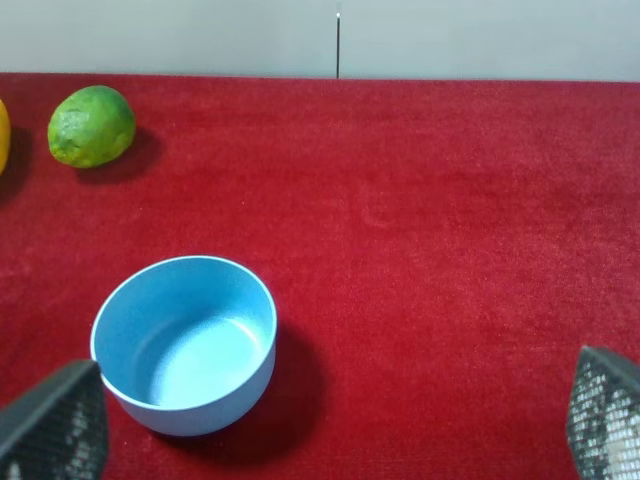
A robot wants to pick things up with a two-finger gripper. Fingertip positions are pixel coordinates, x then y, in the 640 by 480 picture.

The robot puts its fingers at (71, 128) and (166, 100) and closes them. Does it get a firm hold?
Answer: No

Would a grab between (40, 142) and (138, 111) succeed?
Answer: Yes

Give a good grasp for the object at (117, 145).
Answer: [[45, 150], [137, 111]]

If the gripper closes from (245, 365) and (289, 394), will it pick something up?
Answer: Yes

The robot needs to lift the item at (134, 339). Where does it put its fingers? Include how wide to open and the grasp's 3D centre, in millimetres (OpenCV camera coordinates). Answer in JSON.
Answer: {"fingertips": [[248, 350], [299, 328]], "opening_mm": 37, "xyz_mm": [-29, 64, 405]}

